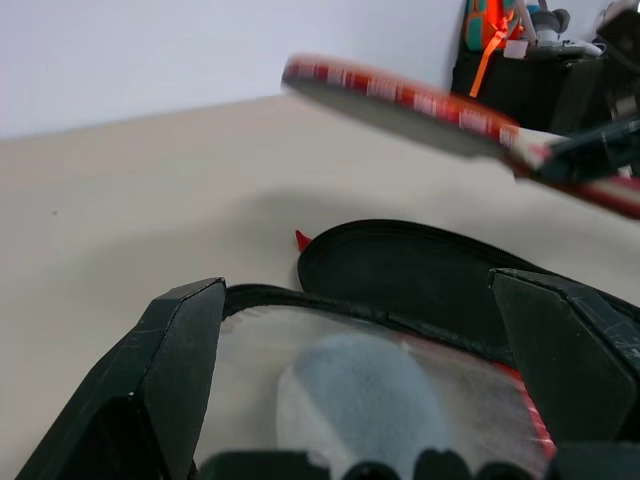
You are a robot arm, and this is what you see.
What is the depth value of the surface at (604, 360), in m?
roughly 0.064 m
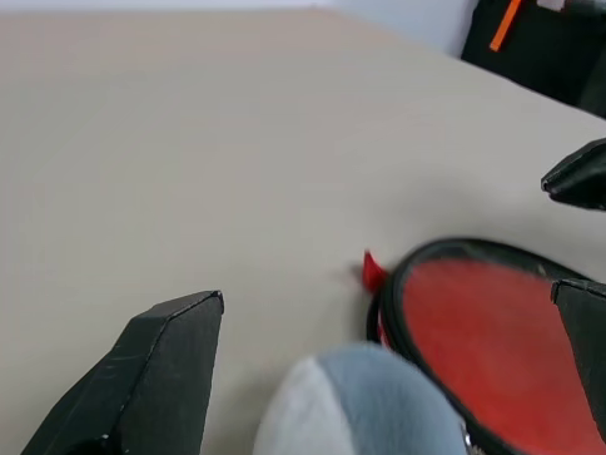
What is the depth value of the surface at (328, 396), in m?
roughly 0.128 m
